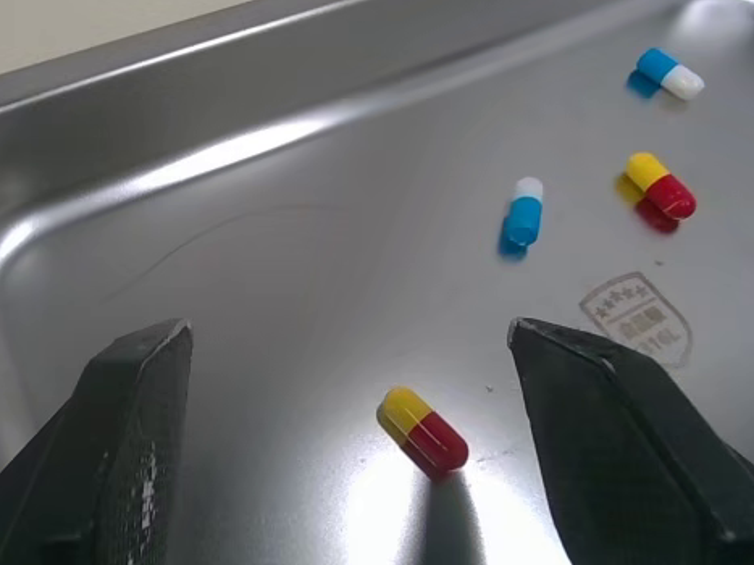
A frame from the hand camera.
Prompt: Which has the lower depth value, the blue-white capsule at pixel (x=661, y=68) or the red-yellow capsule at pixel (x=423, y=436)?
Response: the red-yellow capsule

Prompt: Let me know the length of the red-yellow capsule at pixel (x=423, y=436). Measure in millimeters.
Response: about 18 mm

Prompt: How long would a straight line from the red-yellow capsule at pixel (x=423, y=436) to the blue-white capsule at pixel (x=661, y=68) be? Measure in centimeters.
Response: about 14 cm

